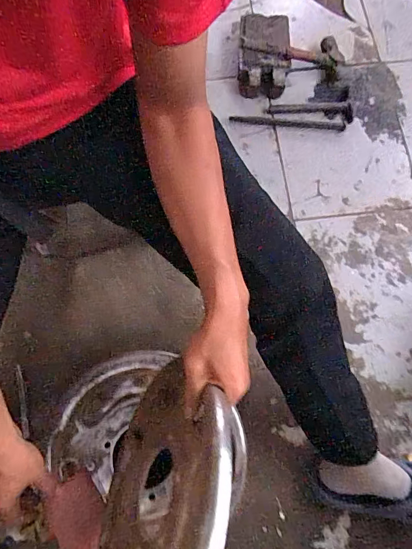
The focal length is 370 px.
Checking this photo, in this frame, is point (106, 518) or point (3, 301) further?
point (3, 301)

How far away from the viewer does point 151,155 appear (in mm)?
397

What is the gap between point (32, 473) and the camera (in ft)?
1.509

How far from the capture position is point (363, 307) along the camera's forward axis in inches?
30.85

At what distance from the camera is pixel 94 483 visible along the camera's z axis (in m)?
0.539

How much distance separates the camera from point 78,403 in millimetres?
571

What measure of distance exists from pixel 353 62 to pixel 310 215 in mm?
424

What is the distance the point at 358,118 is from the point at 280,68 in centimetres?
22.1

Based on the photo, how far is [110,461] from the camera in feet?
1.817

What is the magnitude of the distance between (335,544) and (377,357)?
355mm

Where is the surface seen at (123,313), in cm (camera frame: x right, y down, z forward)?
(-17.7, 8.3, 79.0)

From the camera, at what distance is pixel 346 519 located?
68.2 centimetres

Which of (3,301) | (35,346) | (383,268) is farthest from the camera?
(383,268)

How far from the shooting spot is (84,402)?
57.2cm

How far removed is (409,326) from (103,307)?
647 millimetres

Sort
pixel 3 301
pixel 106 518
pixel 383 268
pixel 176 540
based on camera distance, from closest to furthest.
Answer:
pixel 176 540 < pixel 106 518 < pixel 3 301 < pixel 383 268

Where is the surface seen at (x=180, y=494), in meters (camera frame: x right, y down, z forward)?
(-0.025, 0.219, 0.366)

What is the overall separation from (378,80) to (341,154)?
22.8 centimetres

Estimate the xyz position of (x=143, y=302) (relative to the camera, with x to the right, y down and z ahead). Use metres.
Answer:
(-0.134, 0.061, 0.795)

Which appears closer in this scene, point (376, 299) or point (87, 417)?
point (87, 417)

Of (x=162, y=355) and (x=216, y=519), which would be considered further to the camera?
(x=162, y=355)

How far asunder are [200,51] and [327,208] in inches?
22.81

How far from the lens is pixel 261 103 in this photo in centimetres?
87.5
